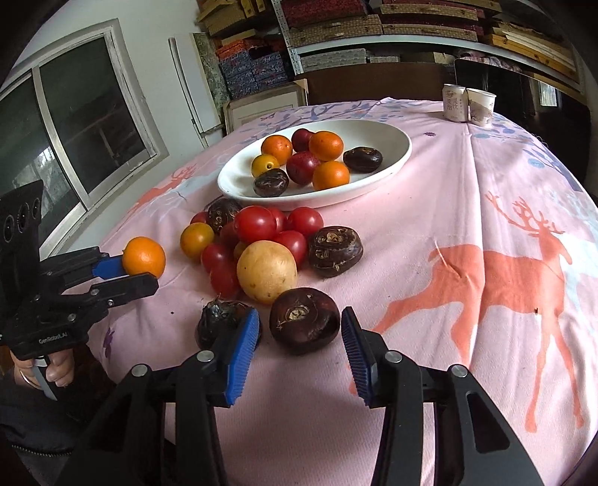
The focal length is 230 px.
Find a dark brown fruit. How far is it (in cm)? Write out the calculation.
Location: (304, 316)
Endpoints: (295, 288), (313, 351)
Apparent size = sqrt((313 - 295)**2 + (351 - 288)**2) = 66 px
Actual size ~ 3.9 cm
Distance from the camera = focal length * actual size / apparent size = 230 * 3.9 / 66 = 13.6 cm
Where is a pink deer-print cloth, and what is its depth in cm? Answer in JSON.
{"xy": [476, 270], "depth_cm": 13.0}
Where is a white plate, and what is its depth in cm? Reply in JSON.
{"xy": [235, 181], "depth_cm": 29.6}
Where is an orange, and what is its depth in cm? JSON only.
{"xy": [144, 255], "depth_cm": 13.8}
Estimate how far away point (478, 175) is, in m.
0.210
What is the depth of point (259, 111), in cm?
128.9
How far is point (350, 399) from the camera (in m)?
0.097
